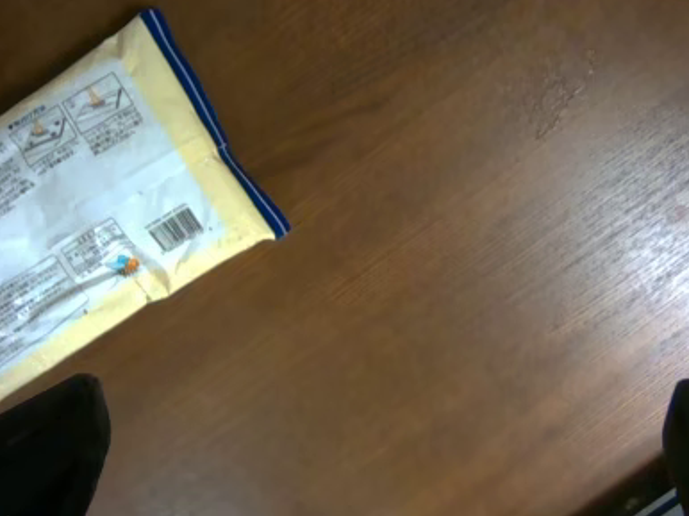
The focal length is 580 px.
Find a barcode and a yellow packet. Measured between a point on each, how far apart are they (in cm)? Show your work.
Barcode: pixel (177, 225), depth ≈ 30.9 cm
Yellow packet: pixel (93, 199), depth ≈ 30.2 cm
Gap in the image plane ≈ 4.4 cm
Depth gap = 30.9 - 30.2 = 0.7 cm
Distance = √(gap in the image plane² + depth gap²) = √(4.4² + 0.7²) = 4.5 cm
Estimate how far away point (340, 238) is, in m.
0.35
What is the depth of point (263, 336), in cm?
35.6
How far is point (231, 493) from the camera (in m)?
0.38
